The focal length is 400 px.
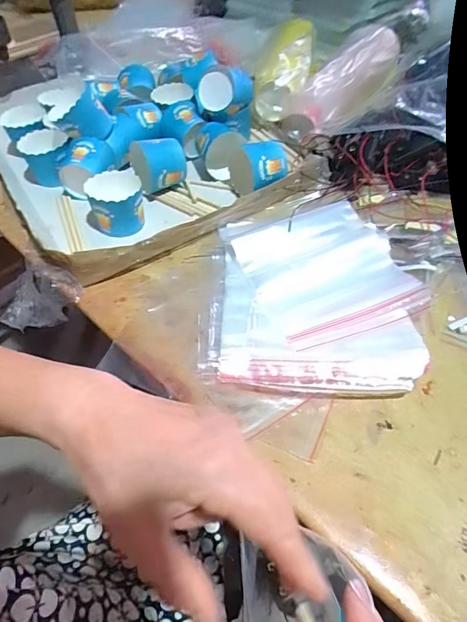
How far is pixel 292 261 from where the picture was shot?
0.39 m

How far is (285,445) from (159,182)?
32.7 centimetres

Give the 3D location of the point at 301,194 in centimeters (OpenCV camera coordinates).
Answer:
(8.1, -13.9, 47.4)

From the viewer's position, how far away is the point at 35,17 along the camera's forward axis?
104.3 centimetres

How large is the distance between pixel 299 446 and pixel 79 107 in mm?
420

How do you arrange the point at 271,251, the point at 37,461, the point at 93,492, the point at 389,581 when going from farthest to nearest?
the point at 37,461
the point at 271,251
the point at 389,581
the point at 93,492

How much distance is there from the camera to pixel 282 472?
0.888 feet

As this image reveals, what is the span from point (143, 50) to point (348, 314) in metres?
0.58

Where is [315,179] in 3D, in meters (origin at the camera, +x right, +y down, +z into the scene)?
(0.098, -0.158, 0.476)

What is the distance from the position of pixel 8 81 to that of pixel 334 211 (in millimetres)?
631

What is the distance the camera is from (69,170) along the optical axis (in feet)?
1.46

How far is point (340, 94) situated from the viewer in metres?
0.55

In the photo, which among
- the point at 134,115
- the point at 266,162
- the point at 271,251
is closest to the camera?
the point at 271,251

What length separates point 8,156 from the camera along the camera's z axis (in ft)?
1.76

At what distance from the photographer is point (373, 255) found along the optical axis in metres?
0.38

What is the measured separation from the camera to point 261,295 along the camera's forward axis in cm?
36.7

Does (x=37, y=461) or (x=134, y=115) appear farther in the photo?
(x=37, y=461)

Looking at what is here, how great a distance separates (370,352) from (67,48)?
26.33 inches

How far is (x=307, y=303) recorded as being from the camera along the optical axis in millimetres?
352

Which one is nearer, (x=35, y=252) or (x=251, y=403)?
(x=251, y=403)

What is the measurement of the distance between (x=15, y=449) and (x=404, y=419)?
3.258 feet

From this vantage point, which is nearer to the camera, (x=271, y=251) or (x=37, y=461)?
(x=271, y=251)

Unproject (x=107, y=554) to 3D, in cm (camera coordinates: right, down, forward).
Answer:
(-12.4, 24.0, 39.2)
